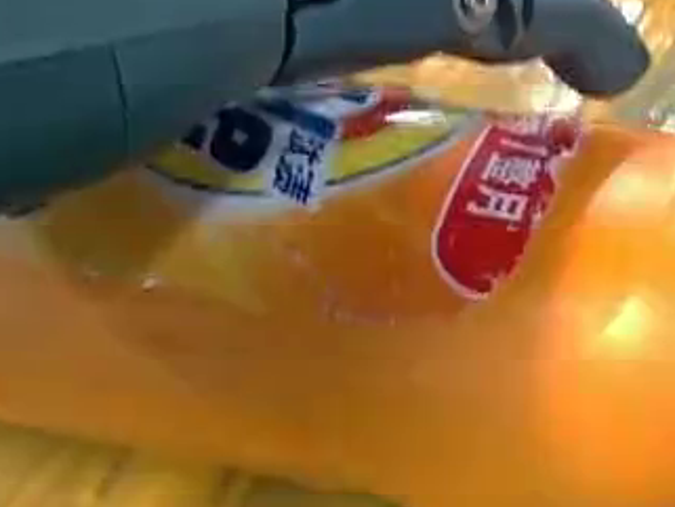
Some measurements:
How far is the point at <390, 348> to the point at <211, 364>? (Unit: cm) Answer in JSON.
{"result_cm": 3.1}
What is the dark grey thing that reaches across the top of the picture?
It looks like part of the gripper that the camera is mounted on.
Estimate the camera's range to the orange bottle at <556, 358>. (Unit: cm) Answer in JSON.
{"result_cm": 12.9}
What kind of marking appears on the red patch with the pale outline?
It has white East Asian characters printed on it.
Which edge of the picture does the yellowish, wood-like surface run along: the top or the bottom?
The bottom edge, at the left
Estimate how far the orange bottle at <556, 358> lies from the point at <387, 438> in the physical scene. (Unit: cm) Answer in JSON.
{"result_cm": 3.0}
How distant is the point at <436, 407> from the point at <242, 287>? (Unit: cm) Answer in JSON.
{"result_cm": 3.6}
